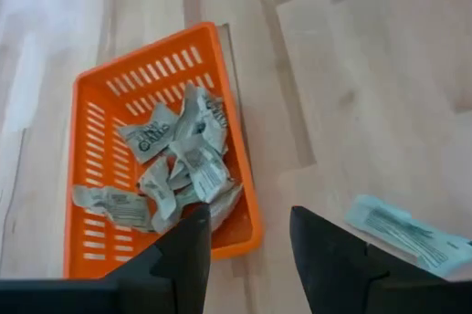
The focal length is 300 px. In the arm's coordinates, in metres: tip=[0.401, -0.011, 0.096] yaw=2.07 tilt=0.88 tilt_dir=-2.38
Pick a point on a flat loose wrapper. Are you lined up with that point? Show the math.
Flat loose wrapper: at (409, 232)
Going straight down, the gripper lands at: (266, 237)
Gap right in the image ~ 0.071 m
Gap up in the image ~ 0.009 m
Image right, in the arm's axes = (cos(yaw), sin(yaw)) = (cos(2.07), sin(2.07)) = (-0.479, 0.878)
Image up, in the arm's axes = (-sin(yaw), cos(yaw)) = (-0.878, -0.479)
Move = gap right * image right + gap up * image up = 0.071 * (-0.479, 0.878) + 0.009 * (-0.878, -0.479) = (-0.042, 0.058) m
Target = tip + move = (0.401, -0.011) + (-0.042, 0.058) = (0.359, 0.047) m
Length of the move = sqrt((-0.042)**2 + 0.058**2) = 0.072 m
Lined up (within 0.02 m)? 0.072 >= 0.02, so no
